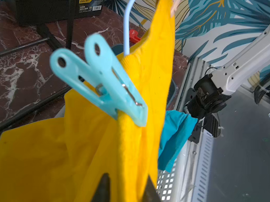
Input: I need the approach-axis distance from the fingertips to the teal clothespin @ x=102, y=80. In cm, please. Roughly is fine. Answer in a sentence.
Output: Counting only the direction the gripper points, the teal clothespin @ x=102, y=80 is ahead of the jaw tips by 1 centimeter.
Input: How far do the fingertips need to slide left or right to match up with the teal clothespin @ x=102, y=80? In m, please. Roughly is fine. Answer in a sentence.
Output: The lateral move that lines the hand up with the teal clothespin @ x=102, y=80 is 0.01 meters to the left.
